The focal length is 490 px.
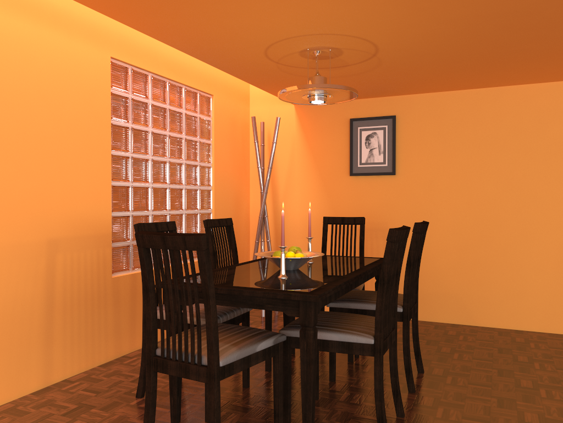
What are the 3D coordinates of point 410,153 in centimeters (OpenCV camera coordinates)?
(99, -44, 371)

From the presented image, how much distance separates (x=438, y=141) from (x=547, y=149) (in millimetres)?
720

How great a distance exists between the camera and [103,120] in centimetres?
270

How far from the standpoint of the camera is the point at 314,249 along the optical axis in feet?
13.3

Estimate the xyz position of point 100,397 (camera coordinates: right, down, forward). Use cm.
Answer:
(-83, 85, 224)

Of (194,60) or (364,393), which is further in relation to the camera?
(194,60)

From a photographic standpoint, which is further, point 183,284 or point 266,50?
point 266,50

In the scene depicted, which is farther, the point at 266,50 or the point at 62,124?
the point at 266,50

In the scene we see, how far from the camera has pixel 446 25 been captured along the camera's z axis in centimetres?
226

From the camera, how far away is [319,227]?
13.2ft

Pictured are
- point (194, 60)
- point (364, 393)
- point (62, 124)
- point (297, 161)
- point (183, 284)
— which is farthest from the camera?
point (297, 161)

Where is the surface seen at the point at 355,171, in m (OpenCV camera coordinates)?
(0.59, -0.32, 3.87)

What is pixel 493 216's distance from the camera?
348 centimetres

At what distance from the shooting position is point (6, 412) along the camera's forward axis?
6.84 feet

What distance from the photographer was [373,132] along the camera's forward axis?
3810 millimetres

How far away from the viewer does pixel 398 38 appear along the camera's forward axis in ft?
7.99

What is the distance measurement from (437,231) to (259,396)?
201 centimetres

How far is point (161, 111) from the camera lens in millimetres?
3187

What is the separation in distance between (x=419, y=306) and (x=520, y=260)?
2.59 feet

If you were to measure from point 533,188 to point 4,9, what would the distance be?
329 centimetres

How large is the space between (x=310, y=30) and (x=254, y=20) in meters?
0.29

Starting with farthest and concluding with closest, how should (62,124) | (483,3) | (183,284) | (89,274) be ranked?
(89,274), (62,124), (483,3), (183,284)

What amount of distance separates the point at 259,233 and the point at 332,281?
6.40ft
